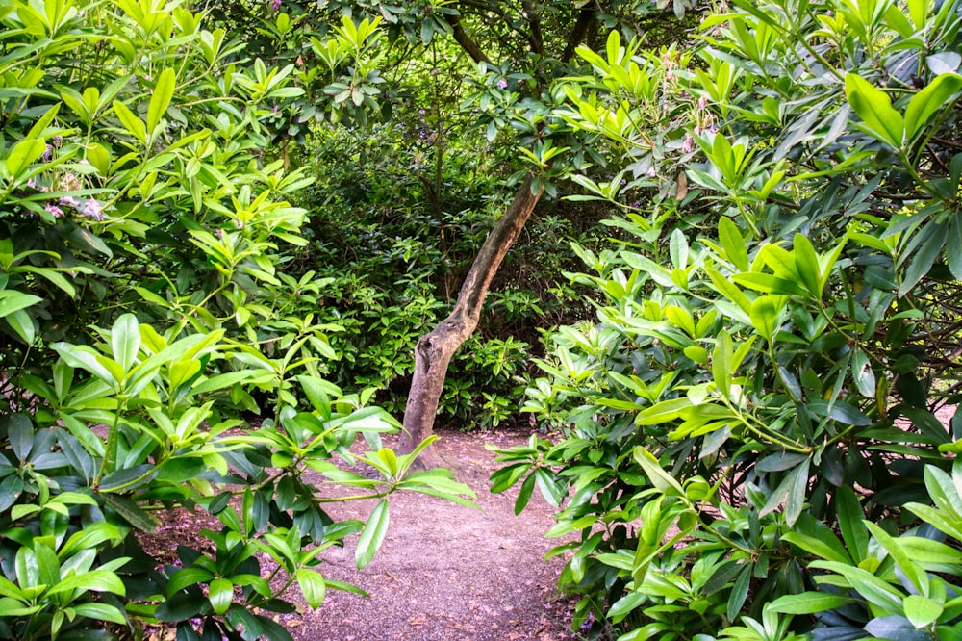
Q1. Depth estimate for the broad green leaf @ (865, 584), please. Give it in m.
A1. Roughly 0.959 meters.

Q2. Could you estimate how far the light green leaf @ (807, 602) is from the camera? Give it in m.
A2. Roughly 1.039 meters.

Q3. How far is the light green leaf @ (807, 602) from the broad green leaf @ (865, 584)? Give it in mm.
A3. Roughly 103 millimeters.

